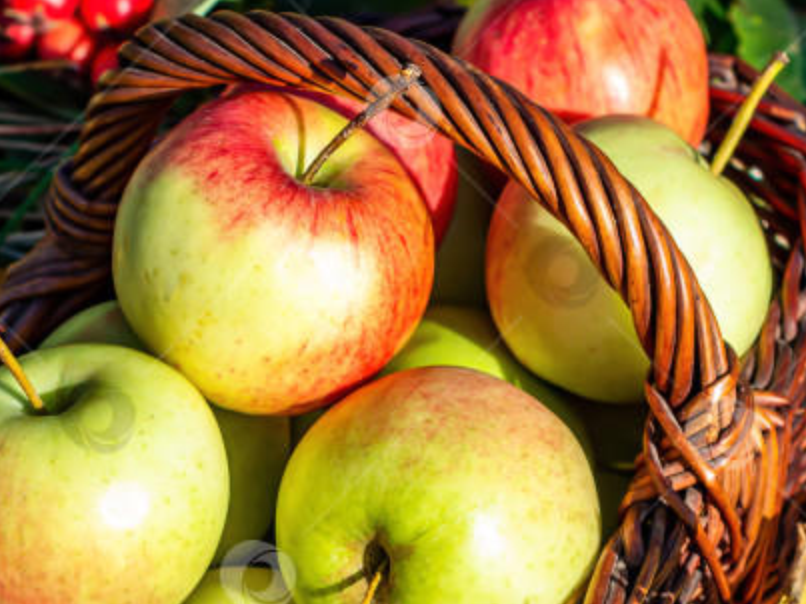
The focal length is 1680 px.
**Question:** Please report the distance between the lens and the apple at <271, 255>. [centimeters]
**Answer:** 32

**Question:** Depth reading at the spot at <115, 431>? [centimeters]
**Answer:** 32

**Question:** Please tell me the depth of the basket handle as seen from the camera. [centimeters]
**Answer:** 31

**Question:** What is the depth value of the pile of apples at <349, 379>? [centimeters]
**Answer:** 35

